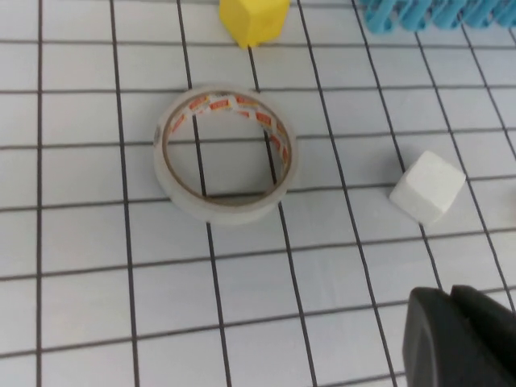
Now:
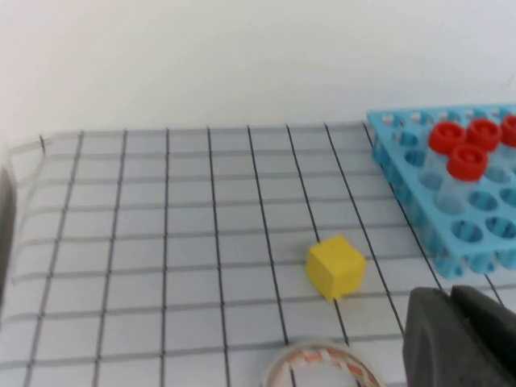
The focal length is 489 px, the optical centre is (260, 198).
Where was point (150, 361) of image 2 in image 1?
[26, 97]
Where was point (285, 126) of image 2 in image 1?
out of view
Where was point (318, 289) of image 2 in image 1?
[231, 34]
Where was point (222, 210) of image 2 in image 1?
out of view
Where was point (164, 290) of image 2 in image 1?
[40, 20]
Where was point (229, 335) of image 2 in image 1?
[122, 77]
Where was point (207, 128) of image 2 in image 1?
out of view
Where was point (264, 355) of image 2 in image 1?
[163, 101]
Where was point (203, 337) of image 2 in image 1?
[91, 77]
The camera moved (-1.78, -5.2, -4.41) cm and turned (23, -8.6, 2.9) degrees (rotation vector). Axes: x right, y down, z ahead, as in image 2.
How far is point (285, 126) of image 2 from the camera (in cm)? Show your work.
Same point in image 1: out of view, so can't triangulate
Estimated depth: about 65.6 cm
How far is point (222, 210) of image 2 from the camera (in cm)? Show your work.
Same point in image 1: out of view, so can't triangulate
Estimated depth: about 53.6 cm
